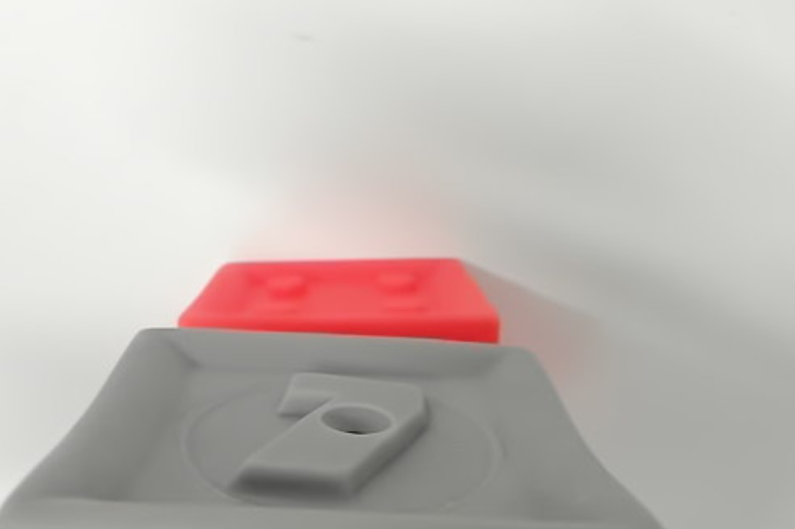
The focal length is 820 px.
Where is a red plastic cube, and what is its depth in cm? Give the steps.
Location: (391, 298)
Edge pixels: (206, 287), (487, 301)
Size in pixels = √((487 - 206)² + (301 - 287)²) = 281 px
True size ≈ 5.4 cm
Depth = focal length × true size / size in pixels = 820 × 5.4 / 281 = 15.8 cm
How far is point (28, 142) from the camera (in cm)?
17.6
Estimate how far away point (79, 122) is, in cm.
17.5
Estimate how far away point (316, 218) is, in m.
0.181
